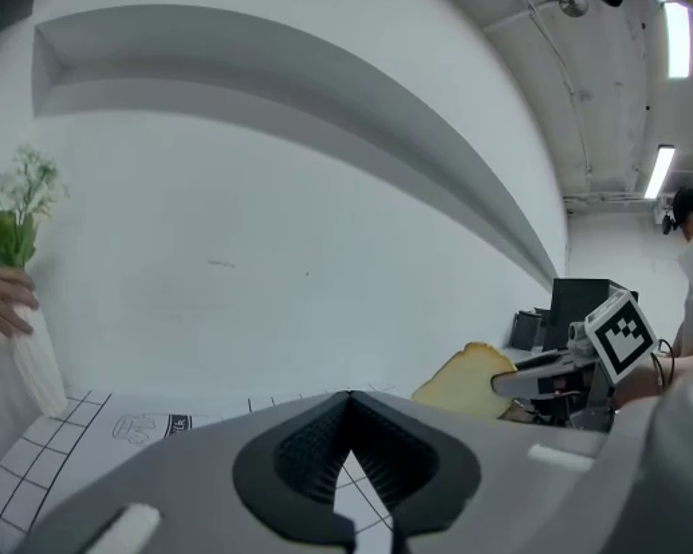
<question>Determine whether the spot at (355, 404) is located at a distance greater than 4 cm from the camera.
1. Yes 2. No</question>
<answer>1</answer>
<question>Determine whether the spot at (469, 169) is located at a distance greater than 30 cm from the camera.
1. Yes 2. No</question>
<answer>1</answer>
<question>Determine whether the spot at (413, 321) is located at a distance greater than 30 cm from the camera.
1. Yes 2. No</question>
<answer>1</answer>
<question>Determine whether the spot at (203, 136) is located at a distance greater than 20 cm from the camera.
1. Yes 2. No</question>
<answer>1</answer>
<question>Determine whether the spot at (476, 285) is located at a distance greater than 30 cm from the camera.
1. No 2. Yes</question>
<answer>2</answer>
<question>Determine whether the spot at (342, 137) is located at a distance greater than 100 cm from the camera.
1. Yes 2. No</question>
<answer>2</answer>
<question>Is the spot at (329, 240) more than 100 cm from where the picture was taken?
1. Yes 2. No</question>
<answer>2</answer>
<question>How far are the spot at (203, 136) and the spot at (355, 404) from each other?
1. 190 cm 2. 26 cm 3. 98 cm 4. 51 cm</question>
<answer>4</answer>
